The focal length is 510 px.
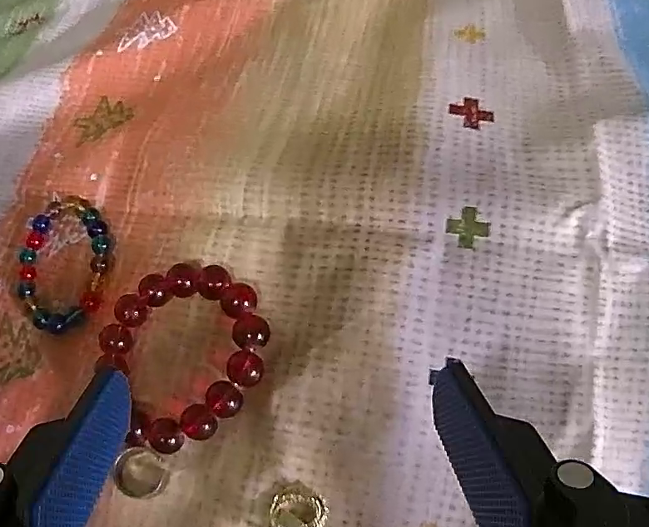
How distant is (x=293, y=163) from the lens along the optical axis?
0.709 ft

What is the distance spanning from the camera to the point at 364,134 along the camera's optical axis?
0.710 ft

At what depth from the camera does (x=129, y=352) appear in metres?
0.191

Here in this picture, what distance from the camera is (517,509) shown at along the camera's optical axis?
0.247ft

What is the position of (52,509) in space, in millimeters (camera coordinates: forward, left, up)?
(71, 45, -42)

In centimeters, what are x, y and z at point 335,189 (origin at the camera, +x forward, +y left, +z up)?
(20.6, -0.5, 3.0)

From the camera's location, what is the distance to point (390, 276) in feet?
0.614

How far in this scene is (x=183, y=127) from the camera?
23.9cm

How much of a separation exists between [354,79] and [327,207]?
0.074 meters

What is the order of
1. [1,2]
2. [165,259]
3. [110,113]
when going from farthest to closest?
1. [1,2]
2. [110,113]
3. [165,259]

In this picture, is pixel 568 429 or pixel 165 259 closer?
pixel 568 429

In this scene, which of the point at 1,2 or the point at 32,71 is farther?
the point at 1,2

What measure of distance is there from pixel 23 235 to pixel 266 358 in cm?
14.8

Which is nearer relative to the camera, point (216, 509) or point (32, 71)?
point (216, 509)

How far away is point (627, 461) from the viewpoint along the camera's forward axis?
0.147 meters

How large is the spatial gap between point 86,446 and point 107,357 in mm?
104

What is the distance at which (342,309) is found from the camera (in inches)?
7.28

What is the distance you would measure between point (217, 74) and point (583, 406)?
23.1 cm

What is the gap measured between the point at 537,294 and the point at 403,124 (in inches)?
3.63

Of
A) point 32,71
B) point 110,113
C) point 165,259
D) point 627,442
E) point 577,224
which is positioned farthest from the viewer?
point 32,71

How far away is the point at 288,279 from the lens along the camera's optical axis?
0.195 m

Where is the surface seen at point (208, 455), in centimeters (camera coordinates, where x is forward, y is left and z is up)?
(17.0, 4.0, -6.9)

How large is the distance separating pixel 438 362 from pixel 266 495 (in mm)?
75
